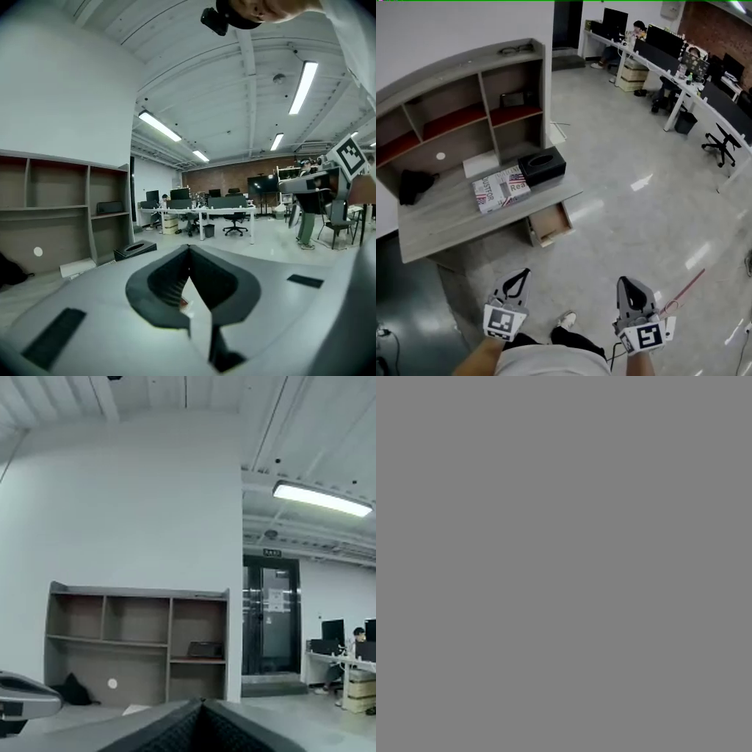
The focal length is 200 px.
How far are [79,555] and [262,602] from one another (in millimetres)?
3410

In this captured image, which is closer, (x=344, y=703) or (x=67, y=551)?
(x=67, y=551)

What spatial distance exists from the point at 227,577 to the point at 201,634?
0.325m

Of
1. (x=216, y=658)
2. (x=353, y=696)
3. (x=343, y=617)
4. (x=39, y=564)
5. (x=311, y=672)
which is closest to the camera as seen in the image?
(x=216, y=658)

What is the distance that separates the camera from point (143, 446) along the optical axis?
4.420 feet

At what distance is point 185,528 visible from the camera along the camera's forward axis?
1.108 metres

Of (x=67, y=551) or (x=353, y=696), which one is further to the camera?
(x=353, y=696)

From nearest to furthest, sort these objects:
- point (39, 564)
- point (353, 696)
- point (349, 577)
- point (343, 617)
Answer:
point (39, 564), point (353, 696), point (343, 617), point (349, 577)

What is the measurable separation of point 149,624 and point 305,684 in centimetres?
358.9

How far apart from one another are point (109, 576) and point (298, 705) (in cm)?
311.2

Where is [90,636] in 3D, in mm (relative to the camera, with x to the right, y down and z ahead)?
(-519, 355, 922)

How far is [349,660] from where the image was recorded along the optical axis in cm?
192.7

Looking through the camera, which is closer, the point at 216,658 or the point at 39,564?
the point at 216,658

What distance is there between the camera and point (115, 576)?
102.7 cm

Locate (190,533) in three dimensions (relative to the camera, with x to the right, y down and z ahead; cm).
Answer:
(1.7, -16.9, 109.6)

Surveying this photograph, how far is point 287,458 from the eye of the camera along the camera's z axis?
1922mm

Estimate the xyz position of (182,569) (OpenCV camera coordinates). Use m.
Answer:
(-0.031, 0.029, 1.027)

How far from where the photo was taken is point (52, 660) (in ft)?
2.659

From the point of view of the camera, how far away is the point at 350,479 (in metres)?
1.901

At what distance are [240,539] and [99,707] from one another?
1.146 meters

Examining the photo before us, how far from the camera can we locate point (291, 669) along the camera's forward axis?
10.374 ft

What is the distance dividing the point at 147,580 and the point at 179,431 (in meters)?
1.158

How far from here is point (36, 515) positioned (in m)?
1.199
